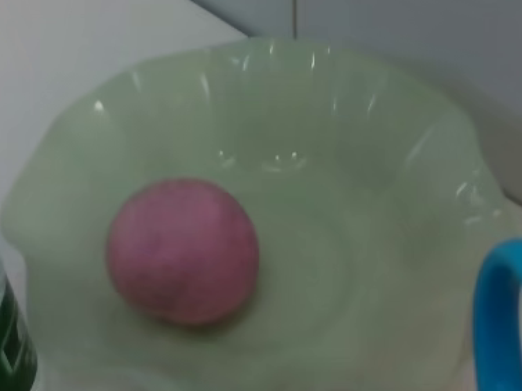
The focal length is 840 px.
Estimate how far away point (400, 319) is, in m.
0.367
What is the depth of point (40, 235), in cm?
35.5
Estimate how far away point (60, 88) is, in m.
0.505
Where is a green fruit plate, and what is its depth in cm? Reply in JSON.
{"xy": [357, 172], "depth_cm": 41.5}
